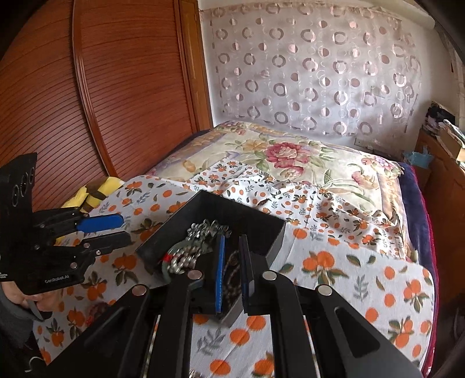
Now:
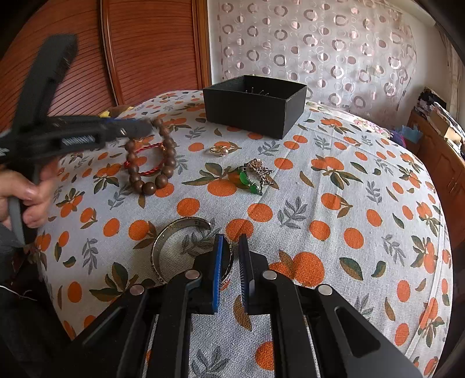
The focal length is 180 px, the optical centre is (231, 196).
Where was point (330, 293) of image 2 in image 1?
on the gripper
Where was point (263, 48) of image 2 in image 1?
[261, 77]
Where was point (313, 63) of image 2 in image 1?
[315, 90]
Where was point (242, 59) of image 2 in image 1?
[241, 90]
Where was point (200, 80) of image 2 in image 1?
[193, 123]
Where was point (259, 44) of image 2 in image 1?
[257, 73]
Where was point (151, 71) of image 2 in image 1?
[137, 121]
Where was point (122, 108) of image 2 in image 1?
[100, 182]
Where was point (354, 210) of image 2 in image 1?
out of view
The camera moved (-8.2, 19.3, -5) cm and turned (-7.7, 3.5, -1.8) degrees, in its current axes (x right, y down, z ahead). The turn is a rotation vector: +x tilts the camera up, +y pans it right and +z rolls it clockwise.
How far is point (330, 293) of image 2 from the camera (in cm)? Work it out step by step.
Match in image 1: it moves with the camera, so can't triangulate
Depth: about 6.1 cm
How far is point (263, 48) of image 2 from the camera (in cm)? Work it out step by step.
Match in image 1: (261, 77)
Lens distortion: too large to triangulate
Depth: about 147.5 cm
